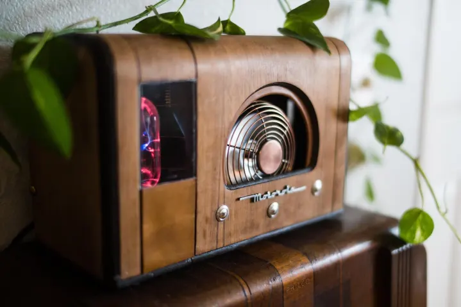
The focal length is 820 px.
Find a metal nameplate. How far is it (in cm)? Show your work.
Position in the image: (272, 193)
Opposite edges: (238, 200), (306, 188)
Size in pixels = √((306 - 238)² + (200 - 188)²) = 69 px
Actual size ≈ 7.8 cm
Depth = focal length × actual size / size in pixels = 820 × 7.8 / 69 = 92.7 cm
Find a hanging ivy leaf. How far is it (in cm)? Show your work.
Position in the image: (176, 27)
Opposite edges: (138, 22), (221, 31)
Size in pixels = √((221 - 138)² + (31 - 22)²) = 83 px
Actual size ≈ 8.8 cm
Depth = focal length × actual size / size in pixels = 820 × 8.8 / 83 = 86.9 cm
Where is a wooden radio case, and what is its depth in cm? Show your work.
Position in the image: (192, 150)
Opposite edges: (35, 209), (348, 91)
Size in pixels = √((348 - 35)² + (209 - 91)²) = 335 px
Actual size ≈ 34.8 cm
Depth = focal length × actual size / size in pixels = 820 × 34.8 / 335 = 85.2 cm
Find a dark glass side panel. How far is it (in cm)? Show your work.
Position in the image: (168, 131)
Opposite edges: (163, 182), (170, 83)
Size in pixels = √((170 - 163)² + (182 - 83)²) = 99 px
Actual size ≈ 10.1 cm
Depth = focal length × actual size / size in pixels = 820 × 10.1 / 99 = 83.7 cm
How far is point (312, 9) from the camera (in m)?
0.969
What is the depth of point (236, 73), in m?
0.873
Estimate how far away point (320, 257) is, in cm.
93.9
